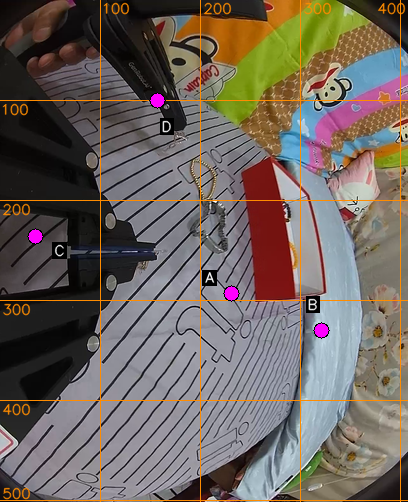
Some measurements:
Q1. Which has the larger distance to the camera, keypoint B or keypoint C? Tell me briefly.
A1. Farther: keypoint B

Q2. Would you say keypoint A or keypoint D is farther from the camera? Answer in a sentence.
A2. Keypoint A is farther.

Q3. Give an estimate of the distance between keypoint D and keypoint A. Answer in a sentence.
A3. I get 22.3 cm.

